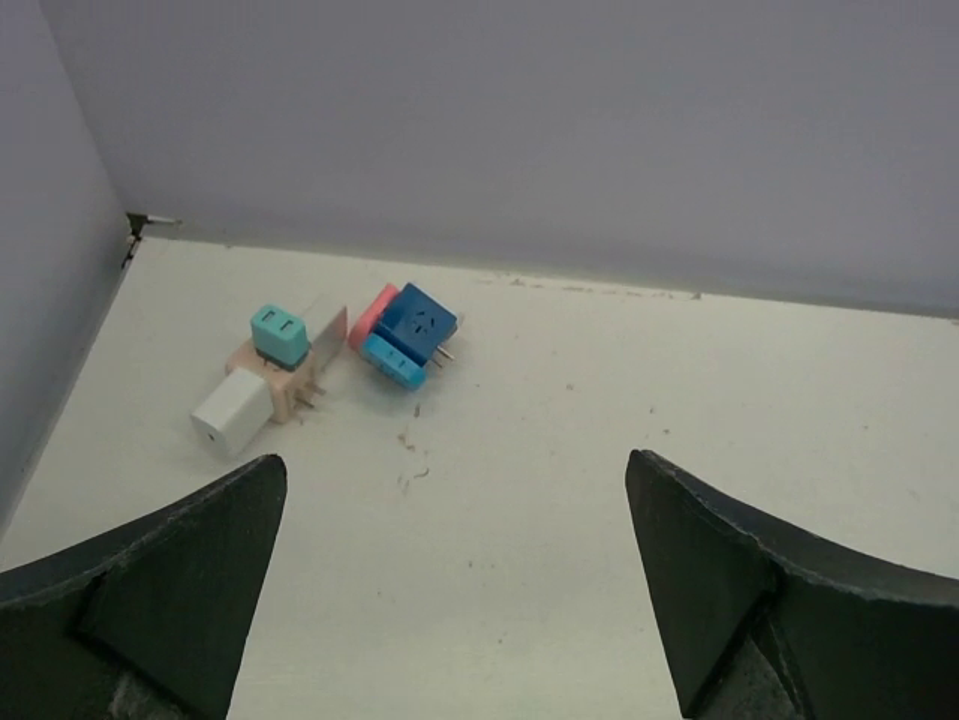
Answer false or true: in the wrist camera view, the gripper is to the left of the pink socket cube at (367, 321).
false
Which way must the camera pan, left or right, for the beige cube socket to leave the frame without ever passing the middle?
right
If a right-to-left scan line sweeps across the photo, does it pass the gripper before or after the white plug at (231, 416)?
before
